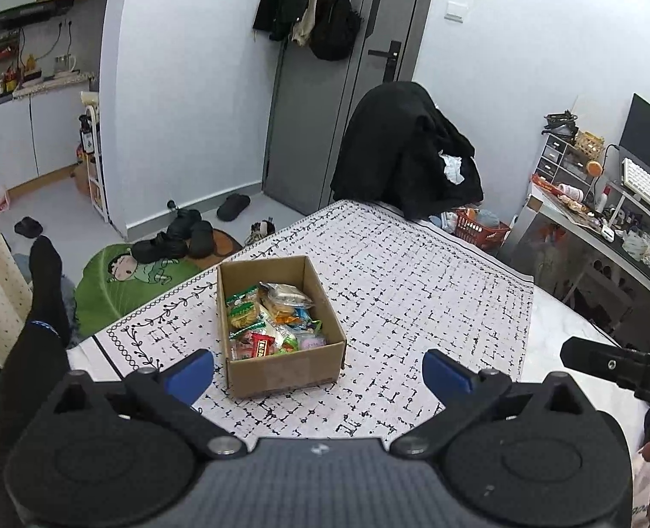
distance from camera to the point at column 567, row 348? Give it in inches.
about 5.5 in

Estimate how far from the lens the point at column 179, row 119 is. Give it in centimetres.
about 126.2 cm

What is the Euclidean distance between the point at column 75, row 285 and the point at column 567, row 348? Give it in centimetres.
about 147.3 cm

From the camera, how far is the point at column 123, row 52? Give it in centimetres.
about 85.5 cm

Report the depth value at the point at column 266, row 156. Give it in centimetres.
about 184.2 cm

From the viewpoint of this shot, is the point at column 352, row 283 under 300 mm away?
no

